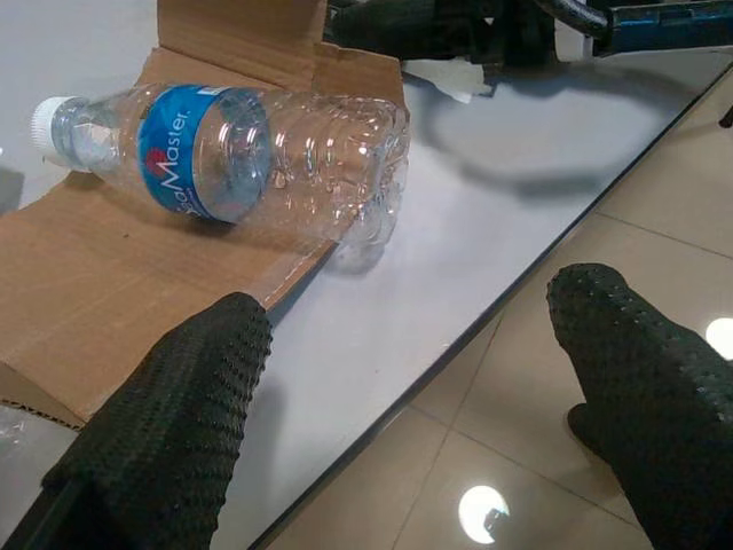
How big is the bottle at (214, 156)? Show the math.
Real span ≈ 15.7 cm
Edges: (32, 138), (404, 175)
Apparent span = √((404 - 32)² + (175 - 138)²) = 374 px
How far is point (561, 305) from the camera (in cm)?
9.5
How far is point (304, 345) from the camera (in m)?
0.177
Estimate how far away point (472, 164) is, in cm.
20.6
